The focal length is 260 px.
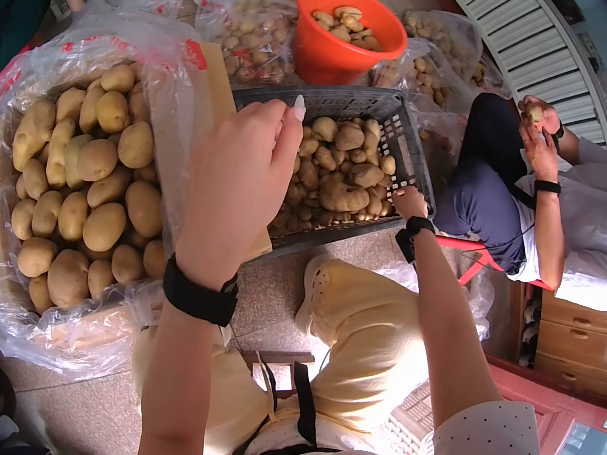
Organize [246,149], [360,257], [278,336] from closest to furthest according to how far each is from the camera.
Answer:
[246,149], [278,336], [360,257]

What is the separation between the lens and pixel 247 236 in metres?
0.17

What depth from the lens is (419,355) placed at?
1.047ft

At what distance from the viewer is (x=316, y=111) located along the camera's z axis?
2.014 ft

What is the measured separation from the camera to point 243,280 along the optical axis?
2.375 feet

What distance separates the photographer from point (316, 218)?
710 mm

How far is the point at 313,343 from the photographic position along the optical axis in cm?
78.0

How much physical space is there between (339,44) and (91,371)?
85.8 cm

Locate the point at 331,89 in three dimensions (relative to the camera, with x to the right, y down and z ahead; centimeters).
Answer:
(6.4, -30.8, 52.3)

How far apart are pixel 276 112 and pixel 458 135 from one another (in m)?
0.97

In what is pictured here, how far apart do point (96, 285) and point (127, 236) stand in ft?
0.26

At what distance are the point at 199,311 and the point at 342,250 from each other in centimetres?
69.1

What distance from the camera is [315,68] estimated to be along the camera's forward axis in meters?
0.73

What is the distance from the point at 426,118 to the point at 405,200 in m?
0.56

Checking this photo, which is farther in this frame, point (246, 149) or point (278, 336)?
point (278, 336)

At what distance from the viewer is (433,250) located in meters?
0.36

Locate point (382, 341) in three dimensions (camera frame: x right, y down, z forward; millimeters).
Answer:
(117, 163, 343)

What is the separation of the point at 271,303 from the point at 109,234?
567 mm

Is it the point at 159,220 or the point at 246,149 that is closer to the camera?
the point at 246,149

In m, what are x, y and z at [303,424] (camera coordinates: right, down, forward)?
(0.003, 0.330, 0.350)

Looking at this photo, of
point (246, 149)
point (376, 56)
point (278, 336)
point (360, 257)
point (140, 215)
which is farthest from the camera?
point (360, 257)

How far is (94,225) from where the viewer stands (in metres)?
0.24

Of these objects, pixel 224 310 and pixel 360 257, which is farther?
pixel 360 257
